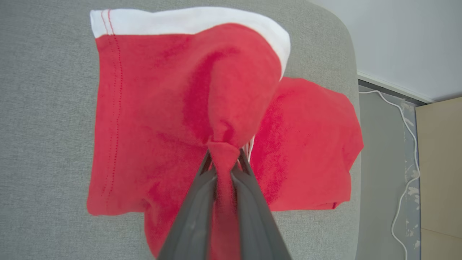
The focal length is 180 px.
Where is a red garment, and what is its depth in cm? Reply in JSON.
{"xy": [185, 102], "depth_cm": 15.6}
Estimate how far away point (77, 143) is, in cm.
16.6
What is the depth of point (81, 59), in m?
0.176
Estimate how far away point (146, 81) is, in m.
0.173
